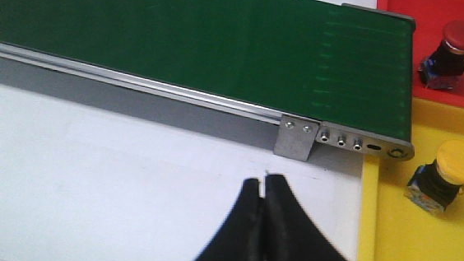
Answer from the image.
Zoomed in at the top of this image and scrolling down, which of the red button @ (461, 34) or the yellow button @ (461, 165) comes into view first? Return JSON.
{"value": "the red button"}
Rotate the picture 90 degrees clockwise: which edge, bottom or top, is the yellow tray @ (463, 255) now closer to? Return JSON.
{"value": "bottom"}
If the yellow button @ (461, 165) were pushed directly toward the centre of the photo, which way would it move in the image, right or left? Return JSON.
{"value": "left"}
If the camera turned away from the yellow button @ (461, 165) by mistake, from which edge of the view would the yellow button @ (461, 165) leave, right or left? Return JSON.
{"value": "right"}
